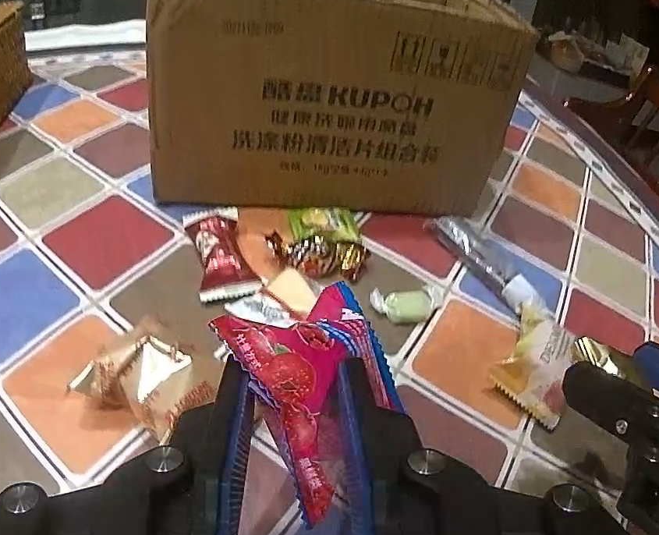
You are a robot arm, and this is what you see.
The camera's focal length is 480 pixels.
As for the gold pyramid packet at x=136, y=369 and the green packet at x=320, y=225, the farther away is the green packet.
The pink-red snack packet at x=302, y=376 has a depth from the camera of 11.4 cm.
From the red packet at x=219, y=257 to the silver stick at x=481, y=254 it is 16.8 cm.
